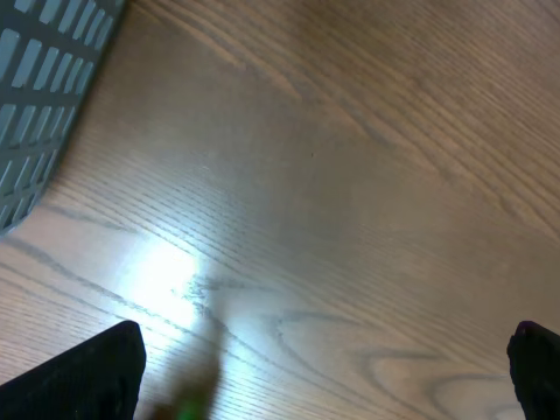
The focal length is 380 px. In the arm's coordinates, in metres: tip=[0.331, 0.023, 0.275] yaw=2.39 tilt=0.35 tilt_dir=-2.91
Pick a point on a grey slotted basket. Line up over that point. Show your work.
Grey slotted basket: at (26, 44)
Going straight down, the gripper lands at: (264, 196)
Error right in the picture ≈ -0.126 m
Error up in the picture ≈ 0.098 m
Picture right, in the arm's axes = (cos(yaw), sin(yaw)) = (cos(2.39), sin(2.39)) = (-0.731, 0.683)
Picture up, in the arm's axes = (-sin(yaw), cos(yaw)) = (-0.683, -0.731)
Move = error right * picture right + error up * picture up = -0.126 * (-0.731, 0.683) + 0.098 * (-0.683, -0.731) = (0.025, -0.158) m
Goal = tip + move = (0.331, 0.023) + (0.025, -0.158) = (0.356, -0.135) m
Distance to move = sqrt(0.025^2 + (-0.158)^2) = 0.160 m
Lined up already (within 0.02 m)? 0.160 >= 0.02, so no
